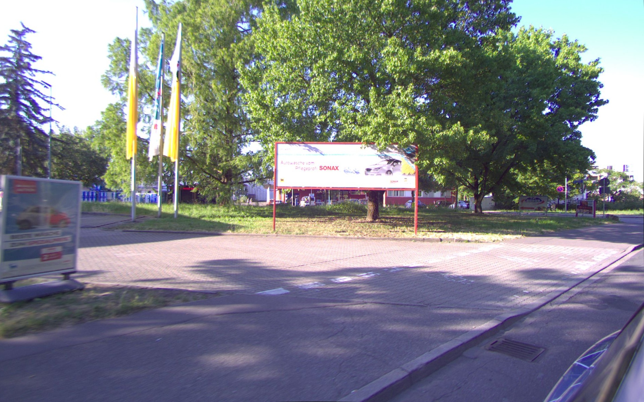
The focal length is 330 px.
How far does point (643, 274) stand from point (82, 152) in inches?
1437

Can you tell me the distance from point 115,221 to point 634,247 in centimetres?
1891

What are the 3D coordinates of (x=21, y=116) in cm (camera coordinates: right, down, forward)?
(-2219, -586, 2494)

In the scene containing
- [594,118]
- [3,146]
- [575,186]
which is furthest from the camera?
[575,186]

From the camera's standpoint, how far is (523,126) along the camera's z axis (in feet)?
57.0

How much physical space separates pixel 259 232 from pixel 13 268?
25.1 ft

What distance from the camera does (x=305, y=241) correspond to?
10.2 m

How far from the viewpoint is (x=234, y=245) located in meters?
9.29

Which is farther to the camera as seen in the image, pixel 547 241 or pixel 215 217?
pixel 215 217

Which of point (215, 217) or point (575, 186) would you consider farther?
point (575, 186)

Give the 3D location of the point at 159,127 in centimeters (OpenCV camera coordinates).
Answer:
(-790, -338, 1666)

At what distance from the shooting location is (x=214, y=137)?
20.3m

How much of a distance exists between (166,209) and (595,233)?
65.9ft

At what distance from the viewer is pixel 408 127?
10.5 m

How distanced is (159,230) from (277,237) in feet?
14.4

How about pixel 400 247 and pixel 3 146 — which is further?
pixel 3 146

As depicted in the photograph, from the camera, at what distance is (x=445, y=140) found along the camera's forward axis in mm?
11029

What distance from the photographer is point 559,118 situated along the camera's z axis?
18.2 meters

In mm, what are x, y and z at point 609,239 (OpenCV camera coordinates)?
(10346, 1446, 11805)

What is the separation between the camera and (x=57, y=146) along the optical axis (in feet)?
93.7

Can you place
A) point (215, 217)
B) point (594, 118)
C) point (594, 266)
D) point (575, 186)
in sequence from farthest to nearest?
point (575, 186), point (594, 118), point (215, 217), point (594, 266)

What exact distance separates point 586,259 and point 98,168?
32.2m

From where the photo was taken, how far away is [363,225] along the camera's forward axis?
13.9 m
